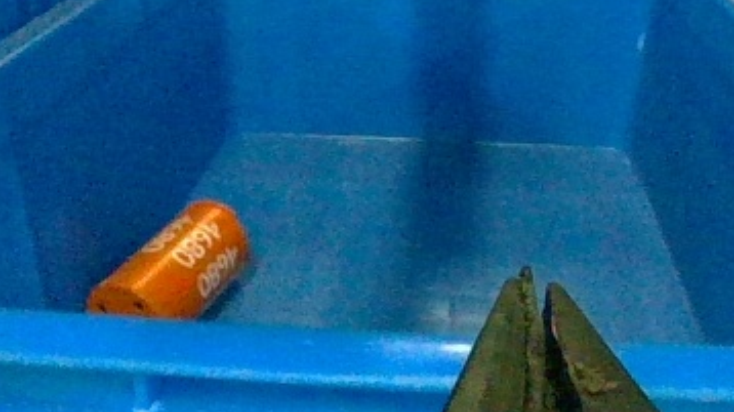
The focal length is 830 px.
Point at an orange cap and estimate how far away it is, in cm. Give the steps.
Position in the image: (171, 259)
Endpoints: (146, 244), (204, 311)
Apparent span = sqrt((204 - 146)^2 + (311 - 244)^2) = 89 px
True span: about 4.5 cm
Depth = focal length * true span / apparent span = 830 * 4.5 / 89 = 42.0 cm
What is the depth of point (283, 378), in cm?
16.0
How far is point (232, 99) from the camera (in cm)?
59.3
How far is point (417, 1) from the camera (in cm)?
56.4
